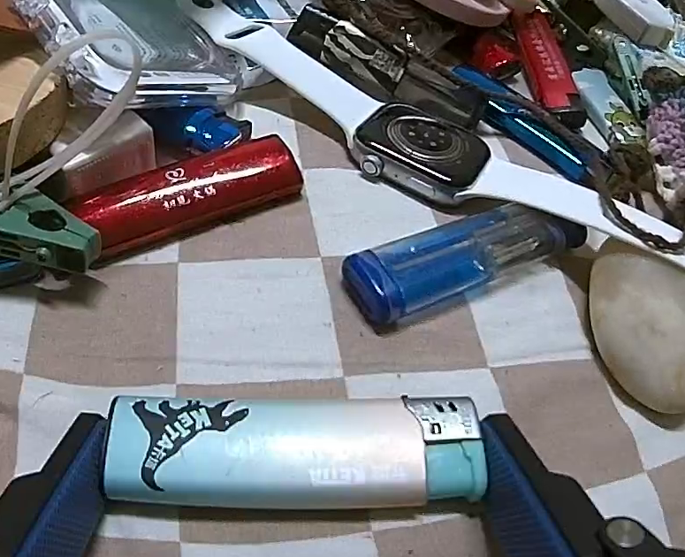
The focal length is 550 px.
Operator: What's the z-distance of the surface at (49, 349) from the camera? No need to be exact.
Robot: Approximately 12 cm.
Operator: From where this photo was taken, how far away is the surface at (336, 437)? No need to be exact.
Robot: Approximately 10 cm.
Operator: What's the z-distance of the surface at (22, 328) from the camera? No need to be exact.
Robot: Approximately 12 cm.
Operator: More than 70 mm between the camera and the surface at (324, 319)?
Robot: Yes.
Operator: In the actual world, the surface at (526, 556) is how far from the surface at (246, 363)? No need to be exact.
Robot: Approximately 7 cm.
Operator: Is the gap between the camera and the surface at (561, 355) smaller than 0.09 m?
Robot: No.
